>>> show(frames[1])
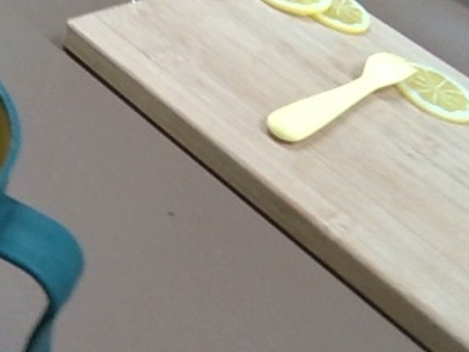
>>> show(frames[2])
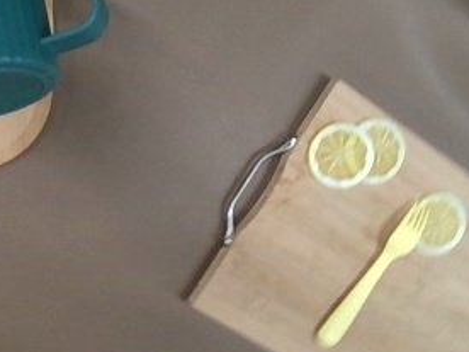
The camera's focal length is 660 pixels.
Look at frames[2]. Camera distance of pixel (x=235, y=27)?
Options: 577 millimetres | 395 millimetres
577 millimetres
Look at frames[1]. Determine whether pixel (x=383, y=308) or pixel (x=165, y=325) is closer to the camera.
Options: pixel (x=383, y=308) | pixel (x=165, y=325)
pixel (x=165, y=325)
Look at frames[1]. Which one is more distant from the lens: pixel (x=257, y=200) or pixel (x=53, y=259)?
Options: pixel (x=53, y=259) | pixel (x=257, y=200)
pixel (x=257, y=200)
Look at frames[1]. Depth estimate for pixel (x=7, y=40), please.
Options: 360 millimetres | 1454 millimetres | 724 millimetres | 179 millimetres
360 millimetres
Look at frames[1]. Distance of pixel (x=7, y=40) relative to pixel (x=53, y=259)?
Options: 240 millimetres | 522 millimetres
240 millimetres
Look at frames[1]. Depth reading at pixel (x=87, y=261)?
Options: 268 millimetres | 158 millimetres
268 millimetres
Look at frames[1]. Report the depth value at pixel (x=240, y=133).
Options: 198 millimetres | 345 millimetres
345 millimetres
